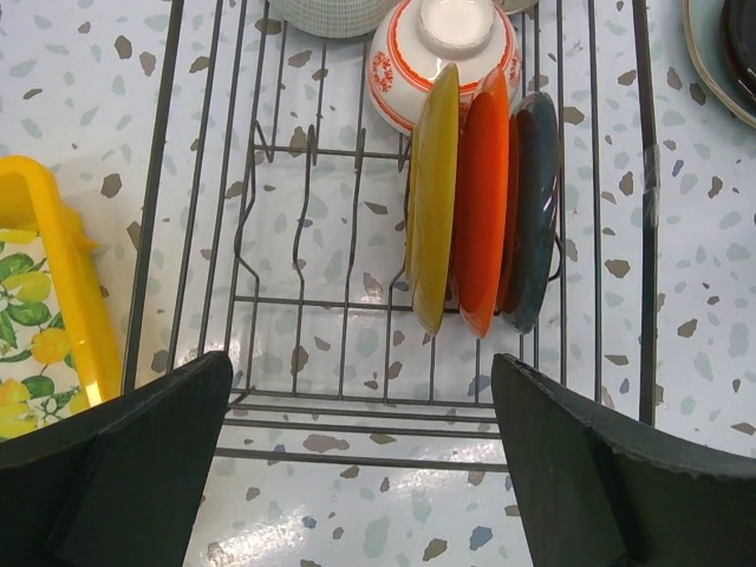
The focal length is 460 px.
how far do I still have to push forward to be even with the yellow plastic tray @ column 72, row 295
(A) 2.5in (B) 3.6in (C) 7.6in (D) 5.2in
(B)
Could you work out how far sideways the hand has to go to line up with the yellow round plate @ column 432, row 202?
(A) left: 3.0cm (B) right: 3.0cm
(B)
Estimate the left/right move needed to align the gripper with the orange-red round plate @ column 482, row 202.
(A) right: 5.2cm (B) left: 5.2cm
(A)
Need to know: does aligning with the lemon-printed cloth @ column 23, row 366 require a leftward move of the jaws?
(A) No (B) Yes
(B)
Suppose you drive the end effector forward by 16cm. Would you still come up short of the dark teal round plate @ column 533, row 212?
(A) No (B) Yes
(A)
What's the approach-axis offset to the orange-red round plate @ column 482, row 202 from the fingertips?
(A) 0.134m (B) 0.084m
(B)
